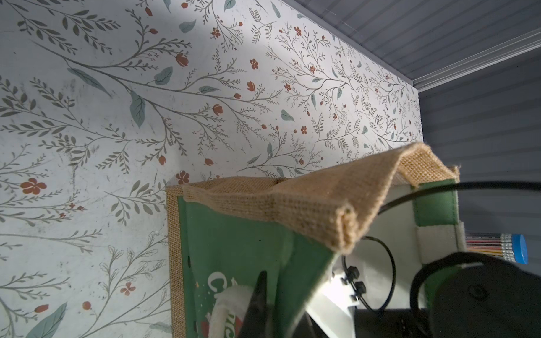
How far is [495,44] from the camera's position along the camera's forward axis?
1.839 feet

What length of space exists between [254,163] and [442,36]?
63.4 cm

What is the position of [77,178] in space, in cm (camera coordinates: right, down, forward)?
(-19.6, 0.9, 20.4)

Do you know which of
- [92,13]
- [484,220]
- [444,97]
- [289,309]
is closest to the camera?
[289,309]

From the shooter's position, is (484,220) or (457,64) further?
(457,64)

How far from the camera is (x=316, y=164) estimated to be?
15.58 inches

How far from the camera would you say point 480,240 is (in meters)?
0.542

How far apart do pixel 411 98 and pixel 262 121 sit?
0.635 m

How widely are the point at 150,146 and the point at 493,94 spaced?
92.0cm

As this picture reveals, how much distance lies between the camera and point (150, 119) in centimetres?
24.4

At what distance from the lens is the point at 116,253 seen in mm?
215

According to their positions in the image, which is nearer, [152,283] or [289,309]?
[289,309]

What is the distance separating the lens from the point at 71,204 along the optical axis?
0.657 ft

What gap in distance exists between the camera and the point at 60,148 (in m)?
0.200

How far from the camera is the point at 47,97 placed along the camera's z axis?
0.649ft

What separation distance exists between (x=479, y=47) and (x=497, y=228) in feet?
1.660

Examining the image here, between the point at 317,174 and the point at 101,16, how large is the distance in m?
0.304

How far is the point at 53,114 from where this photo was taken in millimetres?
199

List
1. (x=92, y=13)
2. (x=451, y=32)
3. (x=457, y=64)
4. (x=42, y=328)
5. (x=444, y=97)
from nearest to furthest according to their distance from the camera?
(x=42, y=328)
(x=92, y=13)
(x=451, y=32)
(x=457, y=64)
(x=444, y=97)

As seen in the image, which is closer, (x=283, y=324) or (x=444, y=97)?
(x=283, y=324)

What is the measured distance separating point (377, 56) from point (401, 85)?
15.2cm

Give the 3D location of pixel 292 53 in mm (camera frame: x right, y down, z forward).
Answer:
(44, -213, 389)

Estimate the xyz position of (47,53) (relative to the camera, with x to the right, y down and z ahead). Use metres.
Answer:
(-0.223, -0.108, 0.201)
